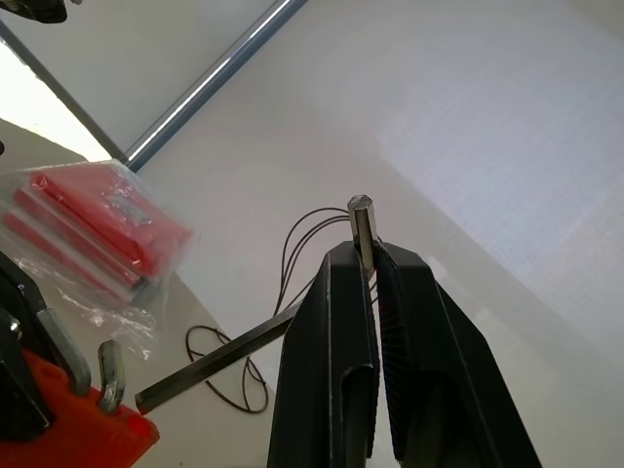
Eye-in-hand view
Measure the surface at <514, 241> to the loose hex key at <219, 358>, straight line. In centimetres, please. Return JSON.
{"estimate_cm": 72.7}

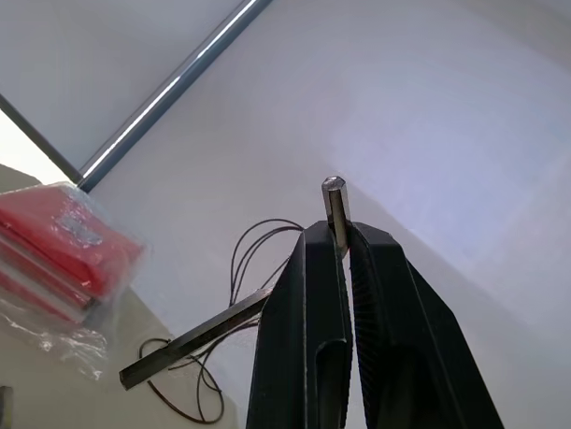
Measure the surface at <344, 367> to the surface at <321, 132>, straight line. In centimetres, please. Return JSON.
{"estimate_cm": 84.4}

